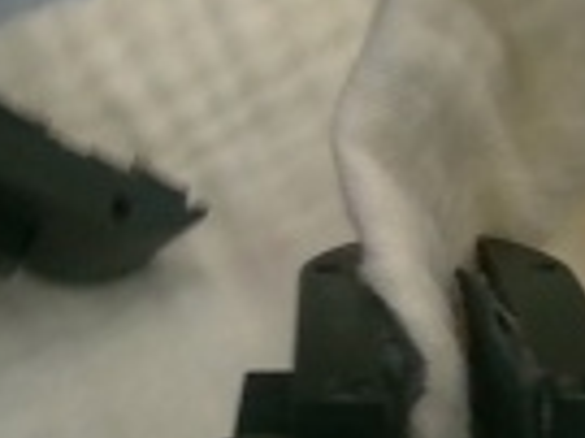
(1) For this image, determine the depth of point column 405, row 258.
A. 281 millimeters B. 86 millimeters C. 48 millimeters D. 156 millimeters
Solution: B. 86 millimeters
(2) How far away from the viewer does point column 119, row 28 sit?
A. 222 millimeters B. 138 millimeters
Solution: B. 138 millimeters
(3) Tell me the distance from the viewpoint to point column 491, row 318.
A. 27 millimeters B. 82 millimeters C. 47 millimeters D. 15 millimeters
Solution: B. 82 millimeters
